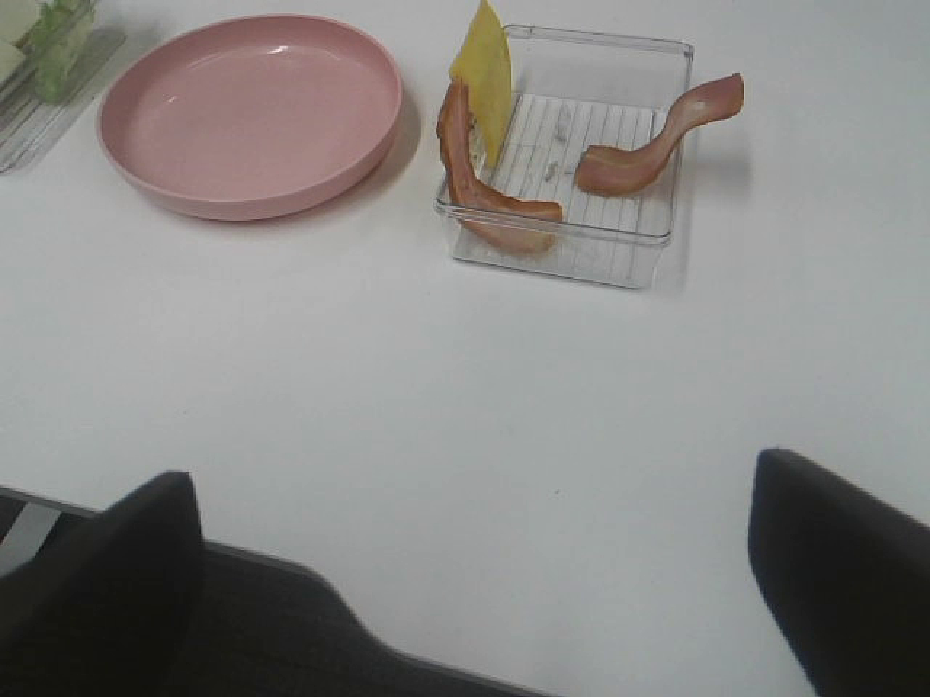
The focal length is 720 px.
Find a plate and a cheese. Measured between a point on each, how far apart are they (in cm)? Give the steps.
Plate: at (253, 116), depth ~ 51.6 cm
Cheese: at (483, 64), depth ~ 45.1 cm
Difference in the image plane ~ 16.1 cm
Depth difference = 51.6 - 45.1 = 6.5 cm
Total distance = sqrt(difference in the image plane**2 + depth difference**2) = sqrt(16.1**2 + 6.5**2) = 17.4 cm
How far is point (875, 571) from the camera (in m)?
0.089
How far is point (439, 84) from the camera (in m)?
0.539
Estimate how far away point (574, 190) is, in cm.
47.0
